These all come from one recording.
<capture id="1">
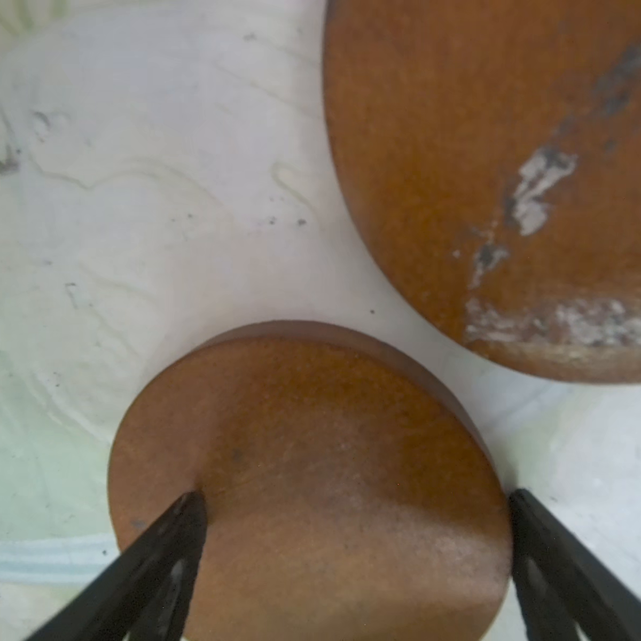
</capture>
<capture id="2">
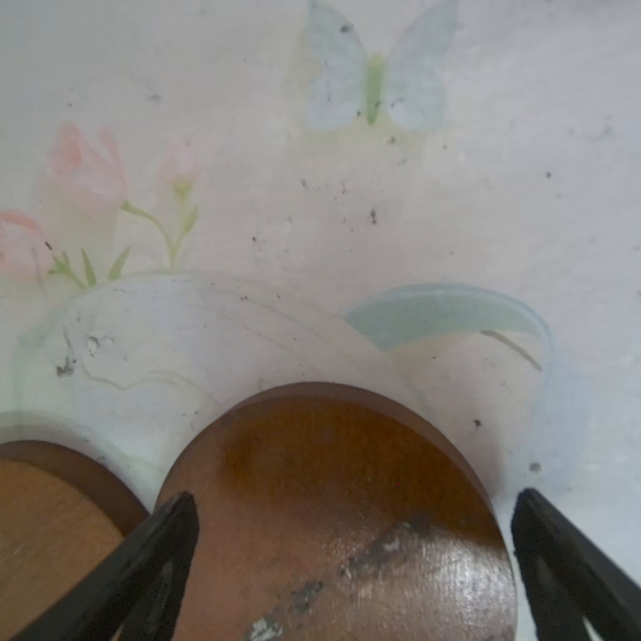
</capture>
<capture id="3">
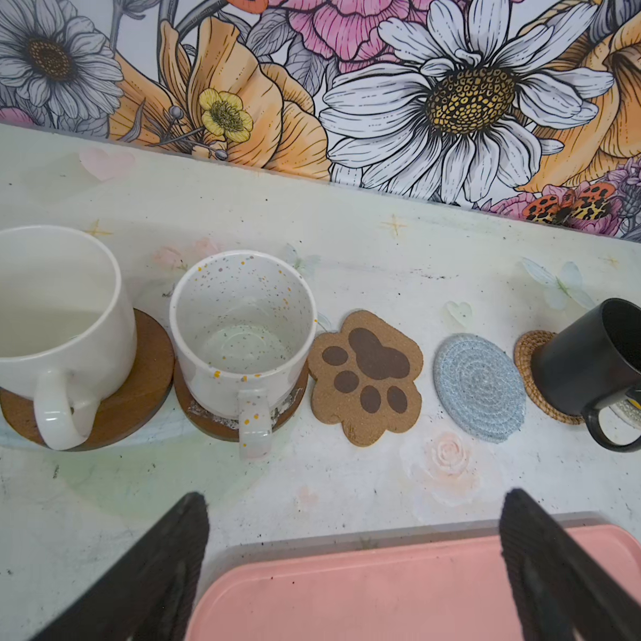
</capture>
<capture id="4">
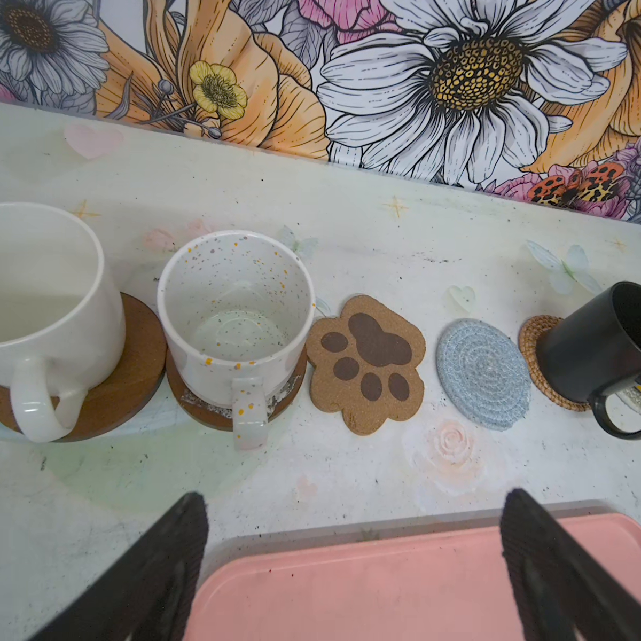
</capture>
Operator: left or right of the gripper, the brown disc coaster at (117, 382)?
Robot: left
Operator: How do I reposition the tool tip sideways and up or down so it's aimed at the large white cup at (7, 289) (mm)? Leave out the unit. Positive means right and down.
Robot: [-208, +0]
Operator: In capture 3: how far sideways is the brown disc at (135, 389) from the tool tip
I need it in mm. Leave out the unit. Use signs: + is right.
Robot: -165
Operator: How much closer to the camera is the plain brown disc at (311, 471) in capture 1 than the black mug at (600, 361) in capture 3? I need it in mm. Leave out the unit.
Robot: 238
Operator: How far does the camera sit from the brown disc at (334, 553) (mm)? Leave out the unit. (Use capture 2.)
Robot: 101
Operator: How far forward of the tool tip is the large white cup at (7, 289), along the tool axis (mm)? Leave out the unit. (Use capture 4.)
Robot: 140
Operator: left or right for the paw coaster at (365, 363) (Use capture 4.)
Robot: right
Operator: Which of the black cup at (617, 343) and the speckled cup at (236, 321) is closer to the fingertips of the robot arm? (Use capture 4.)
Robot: speckled cup
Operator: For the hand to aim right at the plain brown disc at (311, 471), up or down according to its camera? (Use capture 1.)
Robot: up
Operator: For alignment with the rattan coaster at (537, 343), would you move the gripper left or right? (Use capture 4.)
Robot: right
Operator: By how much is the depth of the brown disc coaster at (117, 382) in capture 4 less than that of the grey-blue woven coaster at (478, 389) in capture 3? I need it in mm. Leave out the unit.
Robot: 112
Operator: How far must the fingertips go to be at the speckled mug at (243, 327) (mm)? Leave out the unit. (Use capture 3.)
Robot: 241
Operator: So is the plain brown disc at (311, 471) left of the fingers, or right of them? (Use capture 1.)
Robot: left
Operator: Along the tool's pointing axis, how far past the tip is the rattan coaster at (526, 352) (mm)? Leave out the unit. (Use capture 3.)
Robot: 289
